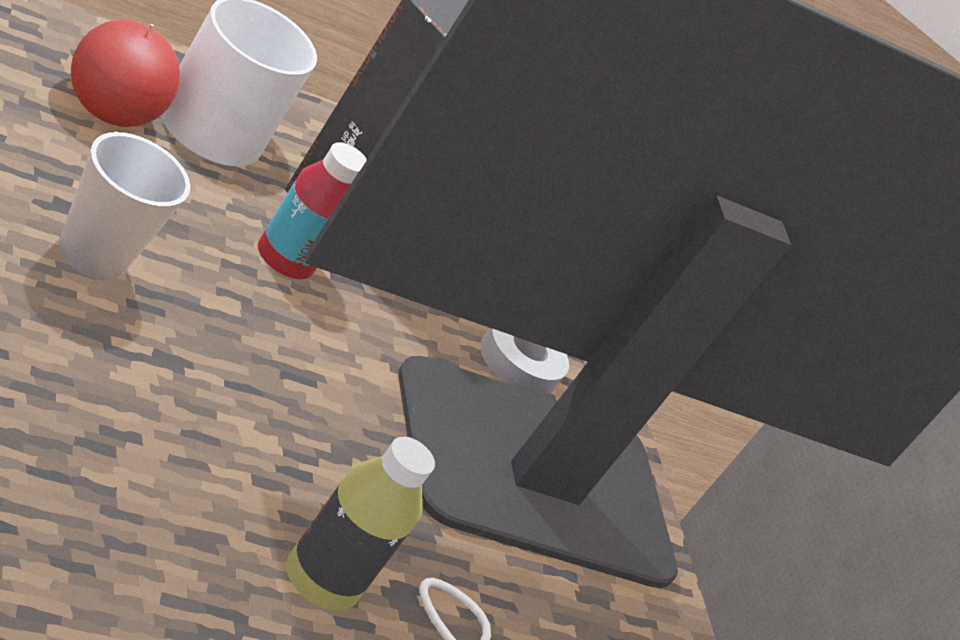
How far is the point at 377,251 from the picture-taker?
1.343 m

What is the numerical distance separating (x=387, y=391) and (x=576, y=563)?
18.7 centimetres

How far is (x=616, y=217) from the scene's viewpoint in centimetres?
135.2

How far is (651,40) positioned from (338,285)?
15.50 inches

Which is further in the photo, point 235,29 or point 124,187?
point 235,29

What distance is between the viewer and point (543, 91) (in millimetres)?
1275

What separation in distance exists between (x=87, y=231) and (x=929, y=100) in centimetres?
56.9

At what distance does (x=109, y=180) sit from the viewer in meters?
1.353

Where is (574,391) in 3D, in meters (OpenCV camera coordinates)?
(0.067, 0.051, 1.437)

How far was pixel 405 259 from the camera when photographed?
1351 millimetres

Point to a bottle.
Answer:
[361, 526]

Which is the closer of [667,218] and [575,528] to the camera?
[667,218]

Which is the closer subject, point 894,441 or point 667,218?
point 667,218

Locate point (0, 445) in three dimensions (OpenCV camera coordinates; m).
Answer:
(-0.294, 0.077, 1.243)

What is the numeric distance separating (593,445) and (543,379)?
0.132m

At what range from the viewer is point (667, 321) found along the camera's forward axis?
1384 mm

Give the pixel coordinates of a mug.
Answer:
[234, 86]

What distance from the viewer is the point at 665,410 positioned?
2.903 m

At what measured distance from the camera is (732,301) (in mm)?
1380
